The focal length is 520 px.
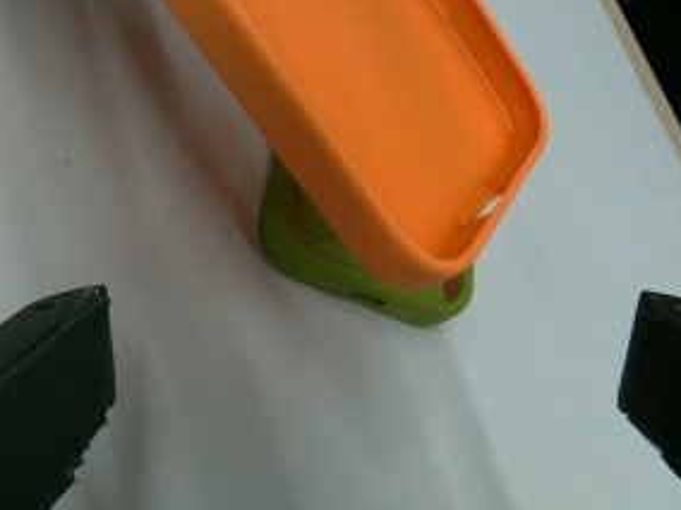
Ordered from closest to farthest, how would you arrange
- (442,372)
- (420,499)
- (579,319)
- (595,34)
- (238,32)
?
(238,32)
(420,499)
(442,372)
(579,319)
(595,34)

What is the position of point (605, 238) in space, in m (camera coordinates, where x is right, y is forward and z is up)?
(0.131, 0.264, 0.008)

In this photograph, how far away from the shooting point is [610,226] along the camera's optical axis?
0.891 ft

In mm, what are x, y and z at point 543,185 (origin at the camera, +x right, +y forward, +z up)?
(94, 248, 32)

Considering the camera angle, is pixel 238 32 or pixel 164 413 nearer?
pixel 238 32

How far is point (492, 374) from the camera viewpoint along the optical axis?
187mm

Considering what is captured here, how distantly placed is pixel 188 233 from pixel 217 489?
6.6 centimetres

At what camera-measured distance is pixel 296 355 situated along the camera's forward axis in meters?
0.145

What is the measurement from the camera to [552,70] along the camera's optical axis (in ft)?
0.956

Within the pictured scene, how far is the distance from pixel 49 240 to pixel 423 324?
112mm

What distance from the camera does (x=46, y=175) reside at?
0.123 meters

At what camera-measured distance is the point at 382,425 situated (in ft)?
0.507

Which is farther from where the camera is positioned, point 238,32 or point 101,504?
point 101,504

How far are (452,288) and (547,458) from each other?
0.246 feet

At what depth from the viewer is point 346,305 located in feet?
0.528

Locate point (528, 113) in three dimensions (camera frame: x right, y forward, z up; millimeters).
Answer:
(46, 132, 35)

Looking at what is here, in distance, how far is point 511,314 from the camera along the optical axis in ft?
0.671

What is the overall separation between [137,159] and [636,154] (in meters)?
0.295

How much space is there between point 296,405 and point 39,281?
2.81 inches

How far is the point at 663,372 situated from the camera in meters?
0.081

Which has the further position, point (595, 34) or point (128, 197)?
point (595, 34)

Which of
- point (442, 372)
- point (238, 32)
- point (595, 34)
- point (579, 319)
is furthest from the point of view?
point (595, 34)

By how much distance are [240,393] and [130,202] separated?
0.189 feet
